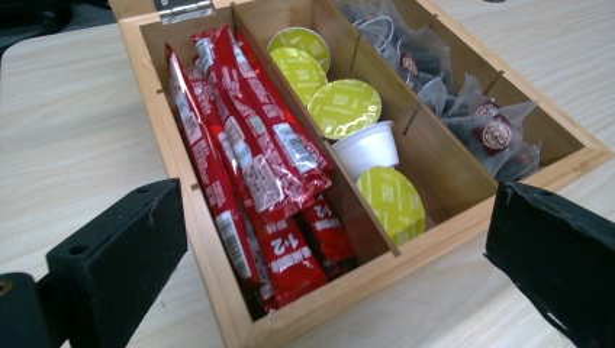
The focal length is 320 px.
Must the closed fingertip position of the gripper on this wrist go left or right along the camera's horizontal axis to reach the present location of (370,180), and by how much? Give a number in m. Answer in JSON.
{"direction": "right", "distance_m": 0.027}

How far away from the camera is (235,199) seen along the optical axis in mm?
161

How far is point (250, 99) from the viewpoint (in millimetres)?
187

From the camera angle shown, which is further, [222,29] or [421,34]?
[421,34]

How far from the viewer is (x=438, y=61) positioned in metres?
0.237

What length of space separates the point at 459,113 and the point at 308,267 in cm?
15.1

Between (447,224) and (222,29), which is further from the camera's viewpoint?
(222,29)

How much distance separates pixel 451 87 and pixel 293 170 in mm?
158

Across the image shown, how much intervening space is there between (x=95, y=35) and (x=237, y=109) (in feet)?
0.815

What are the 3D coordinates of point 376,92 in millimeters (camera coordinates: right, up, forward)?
(49, 59, 226)

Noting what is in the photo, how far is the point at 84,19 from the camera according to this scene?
136.7 cm

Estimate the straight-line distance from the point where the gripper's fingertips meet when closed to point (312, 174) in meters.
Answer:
0.050

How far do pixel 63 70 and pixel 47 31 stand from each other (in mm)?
1398

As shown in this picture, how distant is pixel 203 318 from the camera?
7.37 inches

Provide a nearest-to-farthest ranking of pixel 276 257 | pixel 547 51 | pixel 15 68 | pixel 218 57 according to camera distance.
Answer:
pixel 276 257 → pixel 218 57 → pixel 15 68 → pixel 547 51

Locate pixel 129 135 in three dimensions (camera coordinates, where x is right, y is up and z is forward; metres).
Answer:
(-0.145, 0.031, 0.255)

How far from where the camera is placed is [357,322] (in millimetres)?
191

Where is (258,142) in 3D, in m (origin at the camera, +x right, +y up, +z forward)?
(-0.025, 0.016, 0.165)

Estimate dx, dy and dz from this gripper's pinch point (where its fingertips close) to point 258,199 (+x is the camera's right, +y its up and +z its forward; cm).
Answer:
(-3.3, -0.4, 3.5)

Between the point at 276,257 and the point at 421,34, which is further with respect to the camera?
the point at 421,34

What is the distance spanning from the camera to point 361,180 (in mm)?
184

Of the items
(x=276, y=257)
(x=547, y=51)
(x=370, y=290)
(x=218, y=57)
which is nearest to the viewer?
(x=370, y=290)

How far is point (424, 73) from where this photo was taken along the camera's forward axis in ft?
0.776

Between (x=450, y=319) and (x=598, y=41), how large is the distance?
39.2 centimetres

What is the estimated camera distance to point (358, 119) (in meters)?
0.216

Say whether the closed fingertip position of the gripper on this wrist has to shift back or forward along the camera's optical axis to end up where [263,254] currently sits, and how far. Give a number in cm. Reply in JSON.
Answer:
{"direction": "forward", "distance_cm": 4.0}

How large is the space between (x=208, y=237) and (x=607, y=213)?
29.6cm
